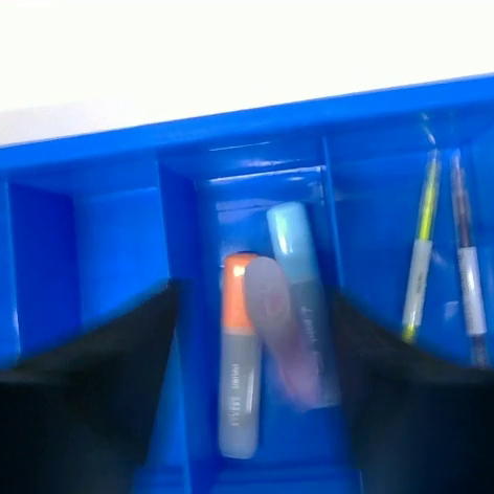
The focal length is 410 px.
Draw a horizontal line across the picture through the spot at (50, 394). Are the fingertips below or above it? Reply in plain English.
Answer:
In the picture, the fingertips are above the spot at (50, 394).
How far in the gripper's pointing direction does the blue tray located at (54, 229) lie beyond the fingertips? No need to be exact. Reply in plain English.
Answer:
80 mm along the approach axis.
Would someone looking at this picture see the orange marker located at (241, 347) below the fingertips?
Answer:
Yes.
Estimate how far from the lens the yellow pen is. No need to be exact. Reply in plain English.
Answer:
That's 234 mm.
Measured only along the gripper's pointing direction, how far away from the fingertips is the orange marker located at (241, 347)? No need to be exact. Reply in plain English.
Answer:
About 23 mm.
